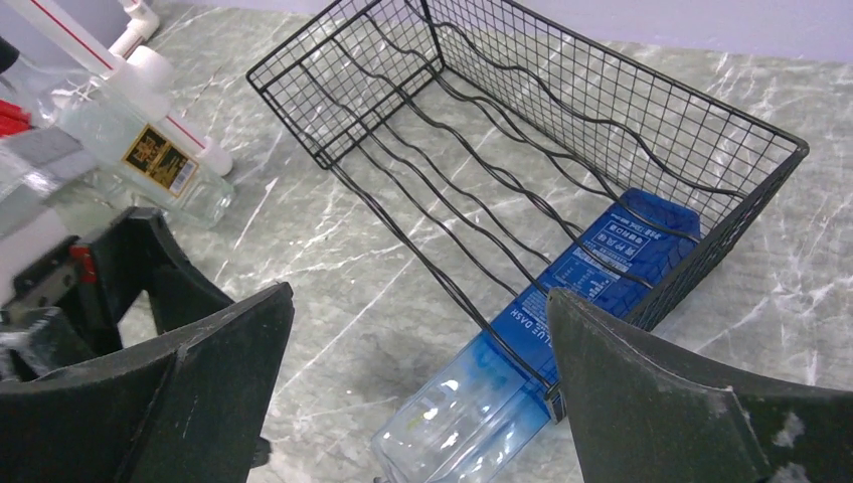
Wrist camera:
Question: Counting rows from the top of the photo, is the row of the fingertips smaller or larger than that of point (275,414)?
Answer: Smaller.

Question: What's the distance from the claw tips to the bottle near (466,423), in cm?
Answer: About 17 centimetres.

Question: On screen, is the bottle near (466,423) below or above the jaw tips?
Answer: Below.

